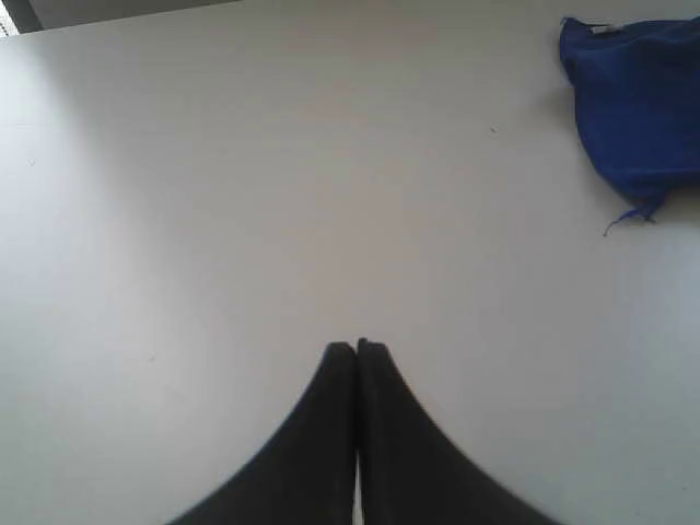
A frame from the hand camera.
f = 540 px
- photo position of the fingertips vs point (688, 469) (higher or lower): higher
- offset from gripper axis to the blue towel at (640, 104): right: 7.6 in, up: 1.1 in
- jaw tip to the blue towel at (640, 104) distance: 13.1 in
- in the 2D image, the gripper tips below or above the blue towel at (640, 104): below
